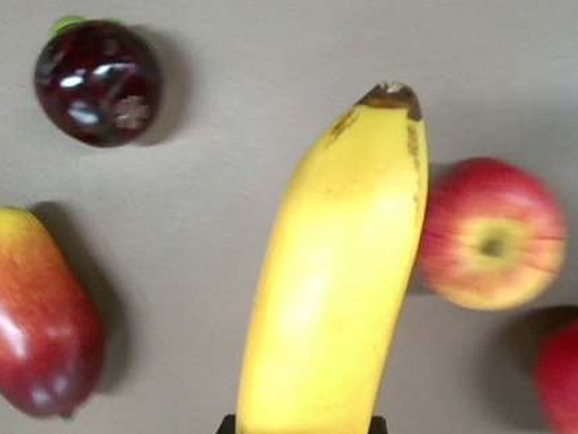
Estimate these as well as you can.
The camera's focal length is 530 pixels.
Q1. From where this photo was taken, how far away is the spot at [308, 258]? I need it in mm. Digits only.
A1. 119

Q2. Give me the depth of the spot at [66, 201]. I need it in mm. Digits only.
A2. 325

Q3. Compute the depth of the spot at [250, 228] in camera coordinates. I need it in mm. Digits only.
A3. 308

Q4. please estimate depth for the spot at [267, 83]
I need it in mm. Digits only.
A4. 296

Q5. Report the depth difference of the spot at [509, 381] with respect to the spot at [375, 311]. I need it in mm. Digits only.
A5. 177

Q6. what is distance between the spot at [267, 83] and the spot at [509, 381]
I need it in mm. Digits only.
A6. 221

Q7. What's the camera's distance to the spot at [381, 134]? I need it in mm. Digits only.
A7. 120

